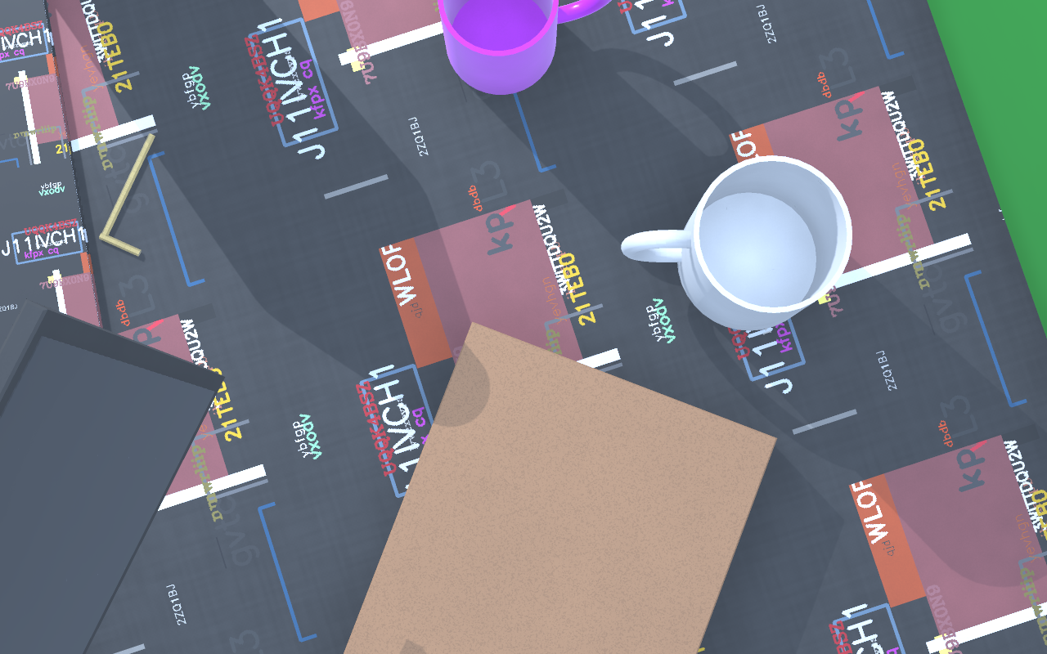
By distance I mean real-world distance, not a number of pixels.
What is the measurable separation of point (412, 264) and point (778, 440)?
243mm

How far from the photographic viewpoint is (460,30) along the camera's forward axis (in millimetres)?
1135

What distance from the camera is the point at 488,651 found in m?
1.070

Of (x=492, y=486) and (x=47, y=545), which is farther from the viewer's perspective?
(x=492, y=486)

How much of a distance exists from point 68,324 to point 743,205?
56.1 centimetres

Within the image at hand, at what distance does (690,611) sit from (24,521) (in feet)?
1.522

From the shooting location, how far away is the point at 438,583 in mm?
1073

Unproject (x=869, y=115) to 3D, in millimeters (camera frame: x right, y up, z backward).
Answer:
(210, 128, -1134)

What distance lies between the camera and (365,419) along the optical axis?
1118 mm

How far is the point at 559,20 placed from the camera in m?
1.111

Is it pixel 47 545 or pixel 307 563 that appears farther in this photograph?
pixel 307 563

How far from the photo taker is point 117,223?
1129 mm

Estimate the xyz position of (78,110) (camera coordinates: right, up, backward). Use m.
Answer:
(-0.270, 0.131, -1.135)

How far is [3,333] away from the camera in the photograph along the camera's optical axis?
3.652 feet

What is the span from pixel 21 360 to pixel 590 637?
0.524 m

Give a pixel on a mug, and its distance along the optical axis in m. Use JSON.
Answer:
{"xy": [757, 243], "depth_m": 1.123}

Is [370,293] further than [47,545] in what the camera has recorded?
Yes

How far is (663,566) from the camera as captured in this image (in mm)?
1074
